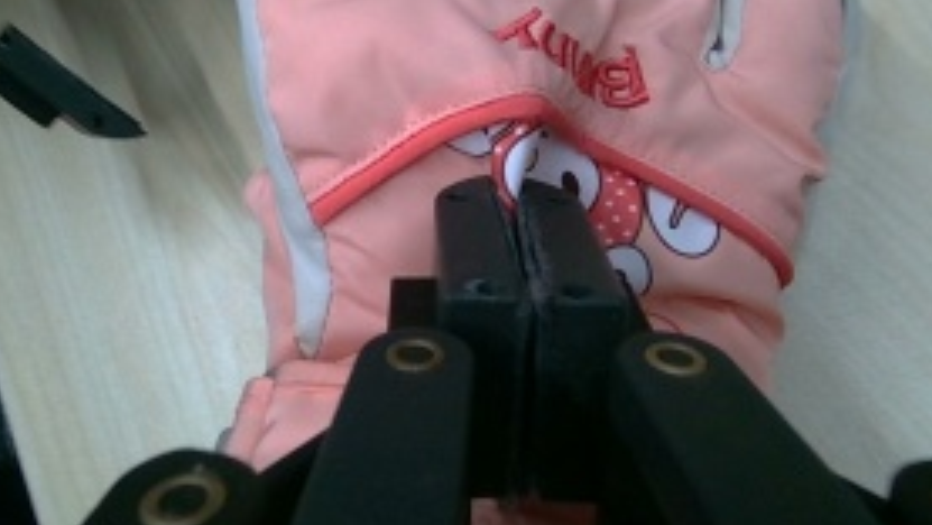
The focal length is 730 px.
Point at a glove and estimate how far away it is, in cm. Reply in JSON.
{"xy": [533, 18], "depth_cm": 10.3}
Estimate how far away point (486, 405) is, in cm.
7.7
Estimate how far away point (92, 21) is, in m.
0.242
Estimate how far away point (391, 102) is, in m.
0.104
